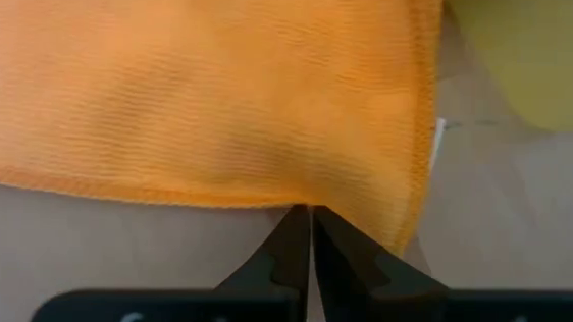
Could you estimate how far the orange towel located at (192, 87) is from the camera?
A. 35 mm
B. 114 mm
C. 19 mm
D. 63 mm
B

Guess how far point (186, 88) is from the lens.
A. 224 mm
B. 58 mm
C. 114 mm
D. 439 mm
C

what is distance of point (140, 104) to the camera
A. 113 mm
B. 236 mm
A

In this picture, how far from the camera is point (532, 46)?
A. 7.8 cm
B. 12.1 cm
B

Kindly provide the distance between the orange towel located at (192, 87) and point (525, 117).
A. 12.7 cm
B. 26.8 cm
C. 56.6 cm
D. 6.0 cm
A

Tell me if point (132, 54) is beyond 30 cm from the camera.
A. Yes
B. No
B

